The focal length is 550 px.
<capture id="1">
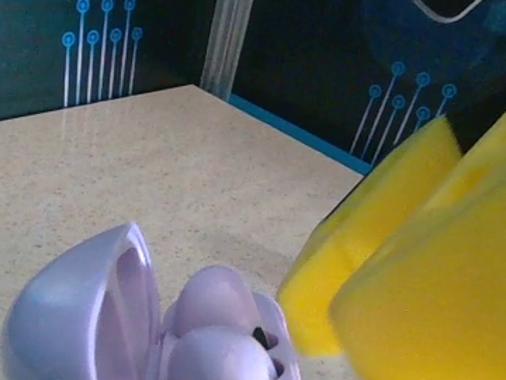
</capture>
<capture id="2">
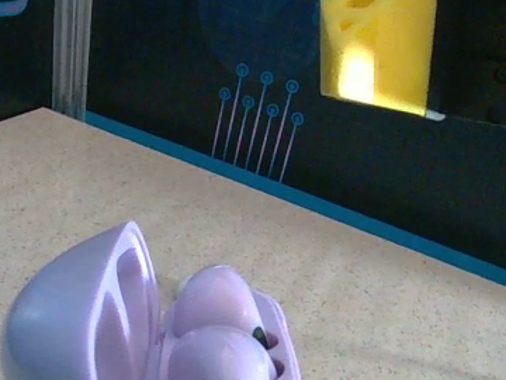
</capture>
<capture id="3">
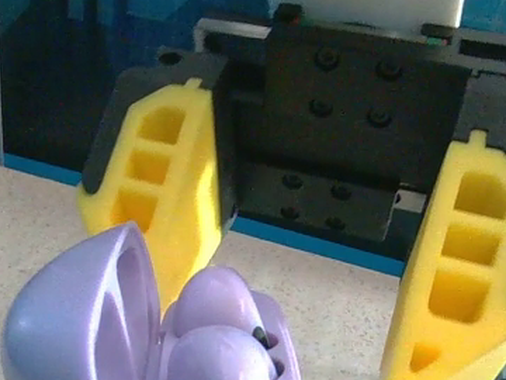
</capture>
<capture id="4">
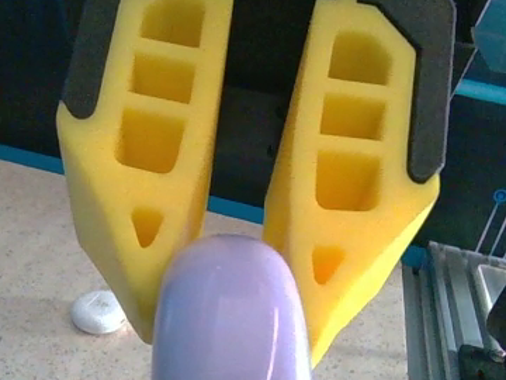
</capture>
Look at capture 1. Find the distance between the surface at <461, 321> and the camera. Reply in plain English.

Estimated at 7.2cm.

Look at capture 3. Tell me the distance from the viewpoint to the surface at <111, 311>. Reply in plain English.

Somewhere near 7.0cm.

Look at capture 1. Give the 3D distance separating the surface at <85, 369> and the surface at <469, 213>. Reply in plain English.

I'd say 4.9cm.

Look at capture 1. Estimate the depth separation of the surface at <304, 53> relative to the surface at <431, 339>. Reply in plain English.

74.6cm more distance.

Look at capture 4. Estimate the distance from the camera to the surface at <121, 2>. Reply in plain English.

The surface at <121, 2> sits about 9.9cm away.

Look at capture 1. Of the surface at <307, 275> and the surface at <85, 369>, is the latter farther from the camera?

no

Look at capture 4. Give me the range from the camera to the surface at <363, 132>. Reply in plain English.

It's 10.1cm away.

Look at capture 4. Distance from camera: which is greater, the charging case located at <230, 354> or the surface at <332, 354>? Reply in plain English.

The surface at <332, 354> is the farther one.

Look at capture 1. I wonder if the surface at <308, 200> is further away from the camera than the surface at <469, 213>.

yes

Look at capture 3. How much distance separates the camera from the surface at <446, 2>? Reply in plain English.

It's about 14.7cm away.

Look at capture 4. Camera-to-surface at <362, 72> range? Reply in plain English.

Somewhere near 10.6cm.

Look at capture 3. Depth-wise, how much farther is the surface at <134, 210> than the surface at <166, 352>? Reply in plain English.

I'd say 5.7cm.

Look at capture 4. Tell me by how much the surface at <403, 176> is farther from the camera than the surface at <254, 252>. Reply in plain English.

Roughly 2.0cm.

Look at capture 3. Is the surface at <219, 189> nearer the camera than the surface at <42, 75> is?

yes

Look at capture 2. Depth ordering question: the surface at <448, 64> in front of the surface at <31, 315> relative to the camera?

no

